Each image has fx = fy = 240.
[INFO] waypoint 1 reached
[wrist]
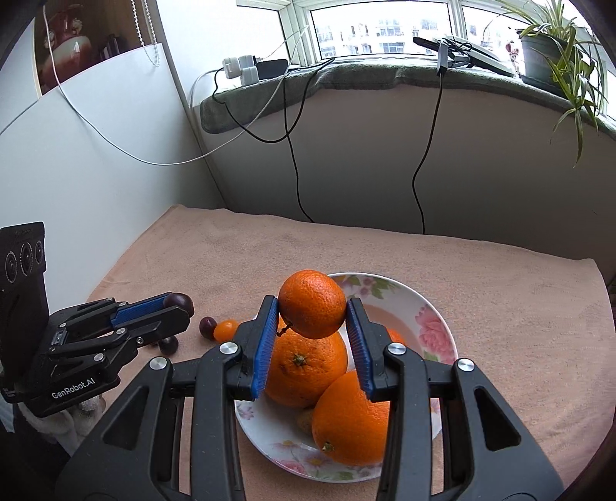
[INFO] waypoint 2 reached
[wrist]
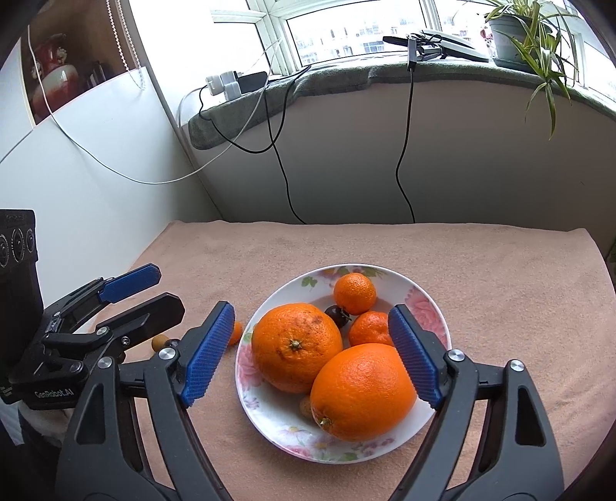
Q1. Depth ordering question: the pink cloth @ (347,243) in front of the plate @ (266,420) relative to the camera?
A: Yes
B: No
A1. B

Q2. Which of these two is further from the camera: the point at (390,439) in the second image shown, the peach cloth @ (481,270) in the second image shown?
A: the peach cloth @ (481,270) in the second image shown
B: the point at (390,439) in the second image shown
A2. A

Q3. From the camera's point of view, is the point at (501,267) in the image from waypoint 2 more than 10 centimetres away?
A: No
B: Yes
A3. B

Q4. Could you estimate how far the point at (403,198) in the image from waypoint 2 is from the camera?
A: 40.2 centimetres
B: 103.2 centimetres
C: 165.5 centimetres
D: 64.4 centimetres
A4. A

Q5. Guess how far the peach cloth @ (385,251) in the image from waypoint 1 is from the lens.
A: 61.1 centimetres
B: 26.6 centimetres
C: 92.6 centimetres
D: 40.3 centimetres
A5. B

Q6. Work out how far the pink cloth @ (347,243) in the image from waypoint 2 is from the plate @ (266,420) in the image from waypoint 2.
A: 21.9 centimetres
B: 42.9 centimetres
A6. A

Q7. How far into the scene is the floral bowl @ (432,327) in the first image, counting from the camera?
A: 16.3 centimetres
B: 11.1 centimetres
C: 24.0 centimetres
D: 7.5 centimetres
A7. A

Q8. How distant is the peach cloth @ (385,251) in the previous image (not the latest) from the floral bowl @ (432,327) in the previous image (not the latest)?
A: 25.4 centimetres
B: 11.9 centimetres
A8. B

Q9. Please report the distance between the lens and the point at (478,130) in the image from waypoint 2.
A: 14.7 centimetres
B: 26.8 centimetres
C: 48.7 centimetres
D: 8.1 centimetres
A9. B

